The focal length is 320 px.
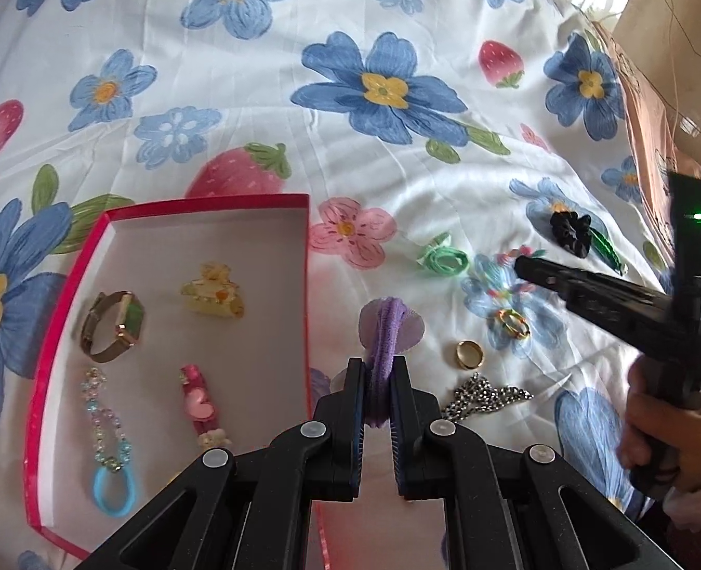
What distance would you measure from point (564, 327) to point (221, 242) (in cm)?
31.9

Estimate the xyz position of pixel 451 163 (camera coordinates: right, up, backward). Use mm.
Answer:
(123, 152, -363)

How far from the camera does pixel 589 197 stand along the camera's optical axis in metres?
0.448

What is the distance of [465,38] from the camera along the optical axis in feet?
1.429

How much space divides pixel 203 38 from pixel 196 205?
0.291 meters

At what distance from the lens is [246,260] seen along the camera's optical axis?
24.6cm

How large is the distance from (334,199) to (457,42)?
44.1 centimetres

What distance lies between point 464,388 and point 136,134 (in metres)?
0.437

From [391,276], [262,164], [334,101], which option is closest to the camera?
[391,276]

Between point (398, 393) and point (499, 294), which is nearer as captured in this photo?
point (398, 393)

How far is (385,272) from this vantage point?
0.855ft

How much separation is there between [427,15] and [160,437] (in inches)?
25.82

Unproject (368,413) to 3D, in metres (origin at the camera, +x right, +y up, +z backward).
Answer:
(0.006, -0.046, -0.108)

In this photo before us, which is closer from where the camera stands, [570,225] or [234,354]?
[234,354]

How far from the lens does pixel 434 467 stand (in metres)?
0.068

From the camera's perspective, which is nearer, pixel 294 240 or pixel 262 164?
pixel 294 240

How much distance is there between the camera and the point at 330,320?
227 millimetres

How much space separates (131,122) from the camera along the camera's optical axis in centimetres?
29.4

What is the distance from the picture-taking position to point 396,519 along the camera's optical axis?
0.145 meters

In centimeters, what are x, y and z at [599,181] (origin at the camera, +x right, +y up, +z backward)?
(54.1, 23.1, -51.9)

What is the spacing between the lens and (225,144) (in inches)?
12.80

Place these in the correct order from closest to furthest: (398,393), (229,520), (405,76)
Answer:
1. (229,520)
2. (398,393)
3. (405,76)

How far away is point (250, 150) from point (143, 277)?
18.1 cm
